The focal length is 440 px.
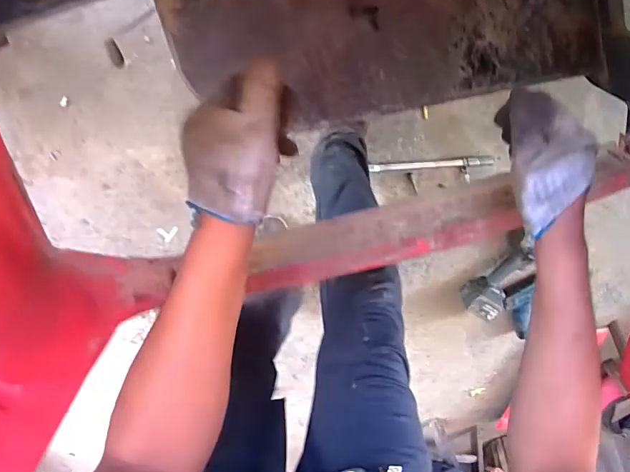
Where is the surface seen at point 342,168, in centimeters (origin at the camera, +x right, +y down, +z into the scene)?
(5.1, -12.2, 80.1)

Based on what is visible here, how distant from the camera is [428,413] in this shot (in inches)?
59.13

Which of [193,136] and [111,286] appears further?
[111,286]

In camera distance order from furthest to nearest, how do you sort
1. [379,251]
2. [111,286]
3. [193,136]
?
[111,286] > [379,251] > [193,136]

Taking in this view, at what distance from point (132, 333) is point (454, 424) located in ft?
4.86

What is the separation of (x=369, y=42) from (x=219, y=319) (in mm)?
403

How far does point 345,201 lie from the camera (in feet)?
2.58

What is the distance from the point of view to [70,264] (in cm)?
52.3

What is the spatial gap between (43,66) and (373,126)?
75.0 centimetres

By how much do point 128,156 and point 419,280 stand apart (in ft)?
2.56

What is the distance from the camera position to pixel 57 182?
962mm

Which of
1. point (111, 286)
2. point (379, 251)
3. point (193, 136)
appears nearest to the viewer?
point (193, 136)

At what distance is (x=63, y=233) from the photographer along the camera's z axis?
102.9 centimetres

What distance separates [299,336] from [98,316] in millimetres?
839

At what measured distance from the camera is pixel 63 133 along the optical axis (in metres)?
0.88

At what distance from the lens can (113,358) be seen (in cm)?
39.4

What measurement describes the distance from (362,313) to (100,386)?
1.128 ft

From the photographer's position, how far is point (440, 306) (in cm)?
118.8

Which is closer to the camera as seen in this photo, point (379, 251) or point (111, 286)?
point (379, 251)

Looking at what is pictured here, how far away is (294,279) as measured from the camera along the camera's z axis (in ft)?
1.59

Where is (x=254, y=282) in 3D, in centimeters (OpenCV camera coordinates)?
(-6.7, 5.2, 48.8)

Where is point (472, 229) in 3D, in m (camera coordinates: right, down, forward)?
(0.176, -0.003, 0.470)
